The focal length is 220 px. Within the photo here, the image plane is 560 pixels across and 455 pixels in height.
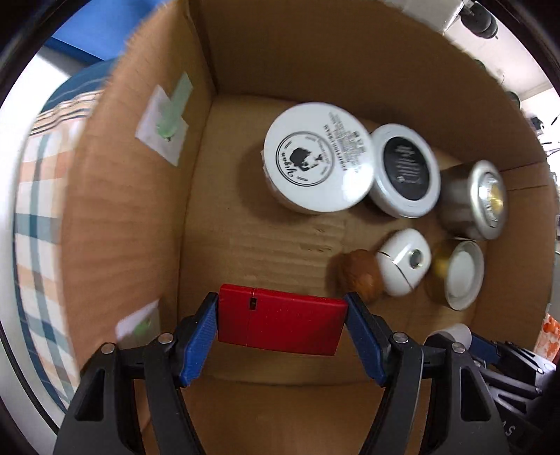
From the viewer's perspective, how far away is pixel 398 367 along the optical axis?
54 mm

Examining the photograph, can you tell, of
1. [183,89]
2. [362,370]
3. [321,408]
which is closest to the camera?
[183,89]

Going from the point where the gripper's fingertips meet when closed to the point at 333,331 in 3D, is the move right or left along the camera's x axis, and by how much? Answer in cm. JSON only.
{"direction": "right", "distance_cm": 2.8}

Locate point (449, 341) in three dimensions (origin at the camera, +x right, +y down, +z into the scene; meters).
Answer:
(0.110, 0.068, 0.096)

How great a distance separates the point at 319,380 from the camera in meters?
0.16

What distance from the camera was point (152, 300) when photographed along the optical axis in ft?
0.37

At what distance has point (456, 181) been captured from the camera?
4.98 inches

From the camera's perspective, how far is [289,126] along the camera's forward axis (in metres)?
0.11

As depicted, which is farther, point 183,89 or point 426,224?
point 426,224

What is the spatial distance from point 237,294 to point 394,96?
169 mm

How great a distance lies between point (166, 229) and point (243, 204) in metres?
0.06

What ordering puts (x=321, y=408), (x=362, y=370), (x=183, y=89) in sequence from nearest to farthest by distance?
(x=183, y=89) < (x=321, y=408) < (x=362, y=370)

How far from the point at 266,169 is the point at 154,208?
2.62 inches

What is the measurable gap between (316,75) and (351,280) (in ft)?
0.47

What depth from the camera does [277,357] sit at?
0.15 meters

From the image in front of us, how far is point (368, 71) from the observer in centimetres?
10.1

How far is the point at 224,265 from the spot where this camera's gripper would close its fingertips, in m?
0.05

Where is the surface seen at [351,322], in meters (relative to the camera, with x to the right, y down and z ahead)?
(0.034, 0.041, 0.095)

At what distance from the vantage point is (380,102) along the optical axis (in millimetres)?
129

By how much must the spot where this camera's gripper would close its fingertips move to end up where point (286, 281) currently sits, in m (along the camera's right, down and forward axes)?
(0.004, -0.003, 0.023)

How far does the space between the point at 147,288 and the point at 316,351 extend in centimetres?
10.3

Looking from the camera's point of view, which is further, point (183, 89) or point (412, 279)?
point (412, 279)

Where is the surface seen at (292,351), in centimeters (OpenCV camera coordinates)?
(0.6, 6.1, 10.5)

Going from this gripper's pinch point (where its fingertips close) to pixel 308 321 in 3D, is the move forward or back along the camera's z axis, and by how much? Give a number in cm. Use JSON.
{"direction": "back", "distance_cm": 2.8}

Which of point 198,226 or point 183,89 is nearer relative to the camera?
point 183,89

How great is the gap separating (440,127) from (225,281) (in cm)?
22.2

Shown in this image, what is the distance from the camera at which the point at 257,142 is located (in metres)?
0.15
